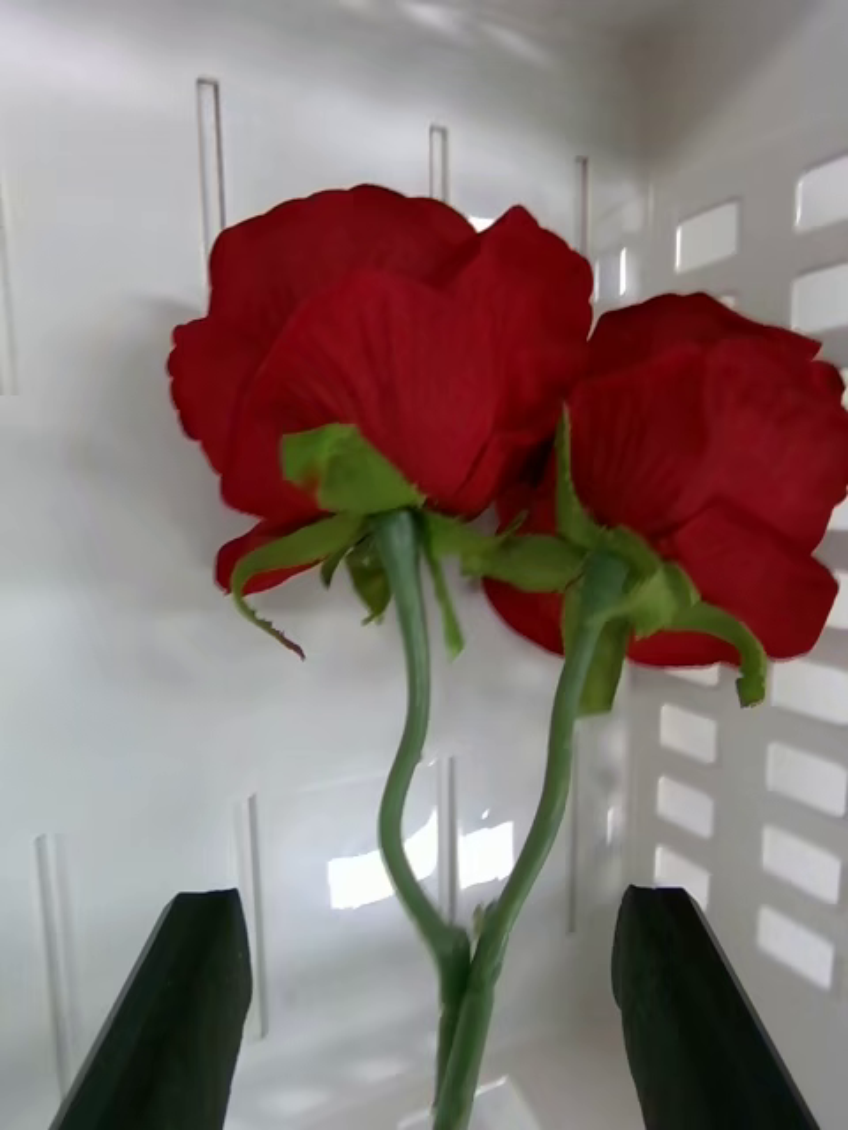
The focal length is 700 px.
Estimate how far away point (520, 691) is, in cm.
21.8
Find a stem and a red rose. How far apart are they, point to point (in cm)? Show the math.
Stem: at (601, 583), depth ≈ 13.9 cm
Red rose: at (454, 359), depth ≈ 12.0 cm
Gap in the image plane ≈ 5.0 cm
Depth gap = 13.9 - 12.0 = 1.9 cm
Distance = sqrt(gap in the image plane^2 + depth gap^2) = sqrt(5.0^2 + 1.9^2) = 5.3 cm
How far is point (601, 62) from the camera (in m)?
0.201
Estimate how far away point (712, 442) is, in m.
0.139
